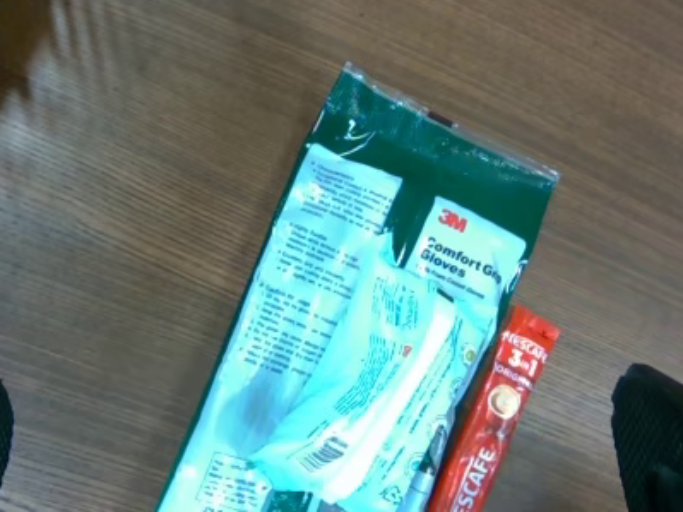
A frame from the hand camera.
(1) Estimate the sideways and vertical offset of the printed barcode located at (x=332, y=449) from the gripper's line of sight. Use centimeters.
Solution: 0.4 centimeters right; 12.9 centimeters down
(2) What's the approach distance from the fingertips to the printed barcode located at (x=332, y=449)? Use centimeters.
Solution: 9.8 centimeters
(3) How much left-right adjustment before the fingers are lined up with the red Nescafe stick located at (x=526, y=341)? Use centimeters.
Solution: 11.0 centimeters right
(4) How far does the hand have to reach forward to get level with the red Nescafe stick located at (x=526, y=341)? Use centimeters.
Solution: 16.8 centimeters
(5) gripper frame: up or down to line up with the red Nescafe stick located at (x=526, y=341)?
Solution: down
